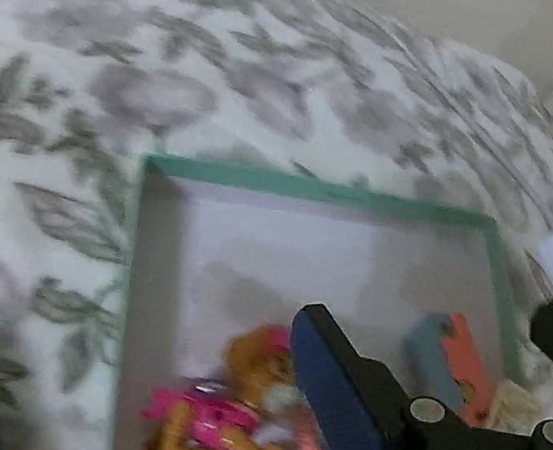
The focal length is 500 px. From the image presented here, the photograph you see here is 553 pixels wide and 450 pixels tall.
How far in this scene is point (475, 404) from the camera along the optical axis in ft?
0.747

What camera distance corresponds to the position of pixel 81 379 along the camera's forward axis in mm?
191

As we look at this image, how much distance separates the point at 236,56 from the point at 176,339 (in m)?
0.185

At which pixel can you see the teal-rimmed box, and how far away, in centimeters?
(318, 187), 25.4 centimeters

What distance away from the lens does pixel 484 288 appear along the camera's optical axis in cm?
30.2

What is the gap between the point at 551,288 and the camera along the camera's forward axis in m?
0.355

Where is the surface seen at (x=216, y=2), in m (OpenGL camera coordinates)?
(-0.036, 0.155, -0.323)

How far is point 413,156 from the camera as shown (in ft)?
1.104

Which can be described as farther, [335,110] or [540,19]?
[540,19]

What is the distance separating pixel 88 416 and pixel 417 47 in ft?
1.235

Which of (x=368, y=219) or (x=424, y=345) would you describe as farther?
(x=368, y=219)

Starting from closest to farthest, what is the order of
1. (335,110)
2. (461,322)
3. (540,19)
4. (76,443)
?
(76,443) < (461,322) < (335,110) < (540,19)

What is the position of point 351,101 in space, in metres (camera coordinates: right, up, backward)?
(0.054, 0.083, -0.332)

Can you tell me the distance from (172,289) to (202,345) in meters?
0.029

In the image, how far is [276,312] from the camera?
9.51 inches

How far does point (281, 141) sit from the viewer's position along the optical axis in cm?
29.1

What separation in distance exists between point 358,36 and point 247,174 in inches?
7.86

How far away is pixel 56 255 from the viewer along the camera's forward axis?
0.682 feet
